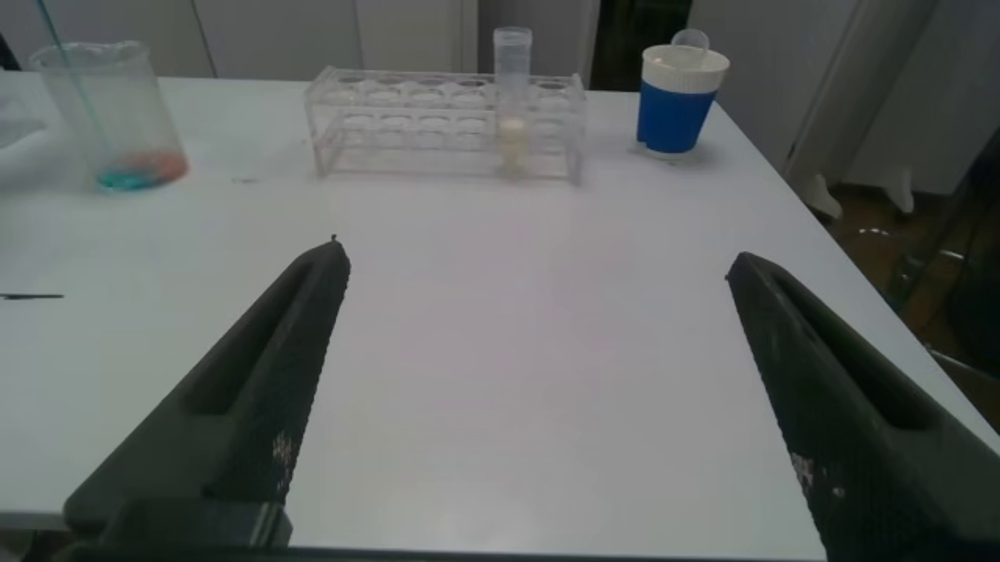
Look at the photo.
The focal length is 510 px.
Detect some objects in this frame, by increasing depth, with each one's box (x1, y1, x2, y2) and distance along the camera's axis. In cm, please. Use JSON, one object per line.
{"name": "clear plastic cup", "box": [30, 41, 188, 190], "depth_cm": 38.3}
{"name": "plastic test tube", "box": [494, 27, 533, 170], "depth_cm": 40.5}
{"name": "blue and white cup", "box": [638, 45, 730, 159], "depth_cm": 45.2}
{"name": "clear test tube rack", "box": [305, 67, 586, 184], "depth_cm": 46.7}

